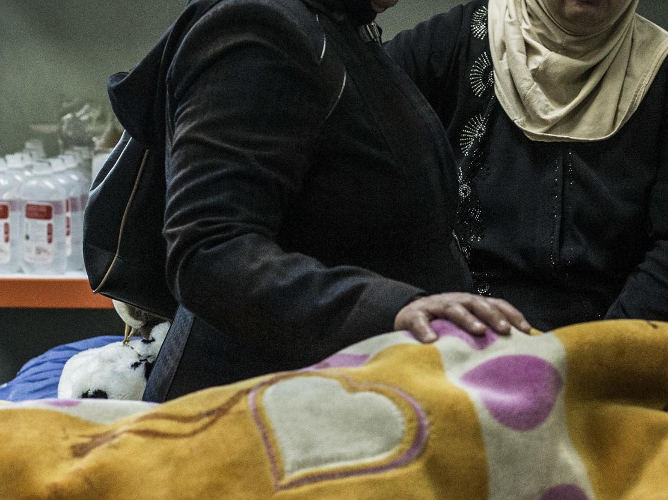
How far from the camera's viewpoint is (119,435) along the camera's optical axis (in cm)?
153

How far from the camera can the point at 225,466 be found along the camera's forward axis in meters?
1.46

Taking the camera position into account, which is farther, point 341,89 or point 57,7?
point 57,7

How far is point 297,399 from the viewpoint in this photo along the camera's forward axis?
1.51 meters

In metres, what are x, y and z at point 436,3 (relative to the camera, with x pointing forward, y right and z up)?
(3.89, 0.26, 0.63)

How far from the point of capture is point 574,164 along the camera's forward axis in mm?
2560

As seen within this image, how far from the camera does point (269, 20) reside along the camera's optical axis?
5.34 ft

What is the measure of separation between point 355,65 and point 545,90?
957mm

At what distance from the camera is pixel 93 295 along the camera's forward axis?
3.39m

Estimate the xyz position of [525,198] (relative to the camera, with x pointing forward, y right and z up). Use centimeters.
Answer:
(256, 32, 9)

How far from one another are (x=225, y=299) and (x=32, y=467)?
0.86ft

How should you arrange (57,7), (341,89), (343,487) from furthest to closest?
1. (57,7)
2. (341,89)
3. (343,487)

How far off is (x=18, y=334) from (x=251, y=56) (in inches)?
102

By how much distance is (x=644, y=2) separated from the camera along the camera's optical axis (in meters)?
3.86

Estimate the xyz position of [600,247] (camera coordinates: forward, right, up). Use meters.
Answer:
(2.52, 0.44, 0.00)

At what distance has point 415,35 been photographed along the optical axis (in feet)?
9.05

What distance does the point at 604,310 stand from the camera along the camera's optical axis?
2533mm

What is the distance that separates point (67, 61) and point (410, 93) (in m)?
2.29

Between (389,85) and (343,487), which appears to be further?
(389,85)

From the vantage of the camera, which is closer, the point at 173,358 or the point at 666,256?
the point at 173,358

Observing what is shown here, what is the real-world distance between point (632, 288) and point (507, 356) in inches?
37.9

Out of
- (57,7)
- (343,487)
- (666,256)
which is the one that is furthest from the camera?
(57,7)

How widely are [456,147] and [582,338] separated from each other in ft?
3.53
